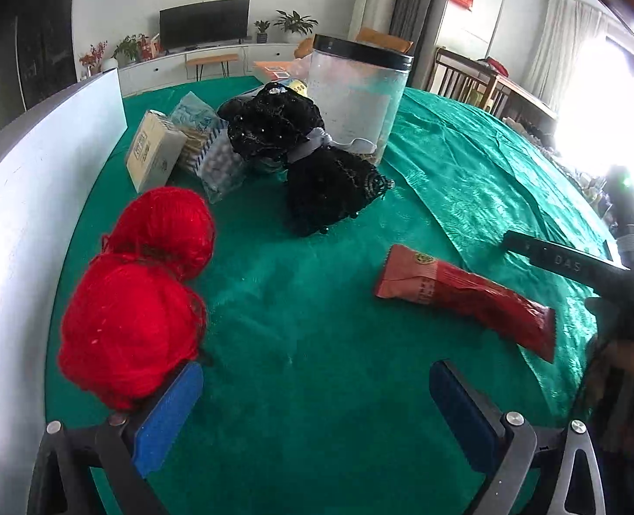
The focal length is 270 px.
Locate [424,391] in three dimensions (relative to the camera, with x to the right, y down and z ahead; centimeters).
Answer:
(5.9, 7.1, 12.4)

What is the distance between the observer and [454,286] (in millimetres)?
147

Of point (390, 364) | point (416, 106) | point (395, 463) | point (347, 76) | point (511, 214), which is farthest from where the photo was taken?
point (416, 106)

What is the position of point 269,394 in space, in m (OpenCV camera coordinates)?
(-0.023, 0.065, 0.115)

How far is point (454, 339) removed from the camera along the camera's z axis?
14.5 cm

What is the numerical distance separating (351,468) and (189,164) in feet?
0.753

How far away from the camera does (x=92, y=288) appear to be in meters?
0.069

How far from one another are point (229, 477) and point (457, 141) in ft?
1.582

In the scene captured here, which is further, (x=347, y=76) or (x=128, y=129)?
(x=128, y=129)

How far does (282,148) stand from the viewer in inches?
6.38

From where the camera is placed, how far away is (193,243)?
10.8 cm

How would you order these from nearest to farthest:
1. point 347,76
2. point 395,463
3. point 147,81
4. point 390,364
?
1. point 395,463
2. point 390,364
3. point 347,76
4. point 147,81

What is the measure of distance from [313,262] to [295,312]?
0.037 m

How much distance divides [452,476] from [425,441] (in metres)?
0.029

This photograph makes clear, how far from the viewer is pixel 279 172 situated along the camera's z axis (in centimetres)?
22.2

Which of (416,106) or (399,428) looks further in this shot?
(416,106)

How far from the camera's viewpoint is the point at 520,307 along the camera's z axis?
0.134m

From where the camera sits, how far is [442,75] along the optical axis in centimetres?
183.6

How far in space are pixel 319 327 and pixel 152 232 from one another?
0.097m

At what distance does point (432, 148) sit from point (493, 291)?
247mm

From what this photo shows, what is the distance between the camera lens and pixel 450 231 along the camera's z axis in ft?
0.682

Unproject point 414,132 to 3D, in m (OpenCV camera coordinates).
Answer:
(0.140, -0.185, 0.342)
